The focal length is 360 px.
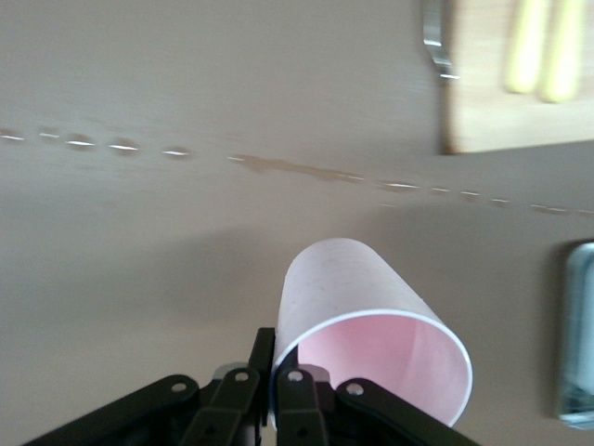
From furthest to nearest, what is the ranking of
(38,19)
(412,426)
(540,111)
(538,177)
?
(538,177) > (540,111) > (38,19) > (412,426)

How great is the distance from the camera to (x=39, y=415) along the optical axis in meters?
0.358

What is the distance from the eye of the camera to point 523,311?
366 millimetres

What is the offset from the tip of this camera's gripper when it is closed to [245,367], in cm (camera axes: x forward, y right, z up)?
(-3.8, -0.9, 1.3)

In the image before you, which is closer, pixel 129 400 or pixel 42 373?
pixel 129 400

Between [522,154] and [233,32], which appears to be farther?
[522,154]

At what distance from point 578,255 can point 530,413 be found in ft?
0.622

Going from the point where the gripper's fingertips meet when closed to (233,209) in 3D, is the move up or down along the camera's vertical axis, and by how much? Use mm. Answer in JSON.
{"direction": "up", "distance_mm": 78}

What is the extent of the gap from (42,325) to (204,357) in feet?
0.509

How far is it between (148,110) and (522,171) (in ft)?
1.113

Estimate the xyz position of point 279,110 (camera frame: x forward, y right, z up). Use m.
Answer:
(0.308, -0.017, 0.100)

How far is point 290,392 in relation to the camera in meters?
0.112

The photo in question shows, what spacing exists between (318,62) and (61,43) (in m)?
0.208

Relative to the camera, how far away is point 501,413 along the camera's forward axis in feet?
1.285

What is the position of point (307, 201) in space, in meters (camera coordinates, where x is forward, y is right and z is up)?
(0.328, 0.007, 0.023)

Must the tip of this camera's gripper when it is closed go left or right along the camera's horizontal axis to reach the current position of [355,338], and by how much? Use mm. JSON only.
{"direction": "right", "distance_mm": 42}

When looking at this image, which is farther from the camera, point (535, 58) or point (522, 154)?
point (522, 154)

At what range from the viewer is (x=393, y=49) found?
0.992ft

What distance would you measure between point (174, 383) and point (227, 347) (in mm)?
254

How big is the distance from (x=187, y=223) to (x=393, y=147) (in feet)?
0.648

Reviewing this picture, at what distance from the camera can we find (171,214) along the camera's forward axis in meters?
0.323

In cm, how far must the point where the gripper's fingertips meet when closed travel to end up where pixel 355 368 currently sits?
4.8

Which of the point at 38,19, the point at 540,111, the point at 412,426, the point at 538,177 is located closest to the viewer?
the point at 412,426

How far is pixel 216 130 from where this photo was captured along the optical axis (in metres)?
0.309

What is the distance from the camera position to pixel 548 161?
1.089 ft

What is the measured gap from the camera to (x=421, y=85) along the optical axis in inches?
12.22

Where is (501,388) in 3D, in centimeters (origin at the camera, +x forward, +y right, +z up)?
(38.5, 21.8, -17.4)
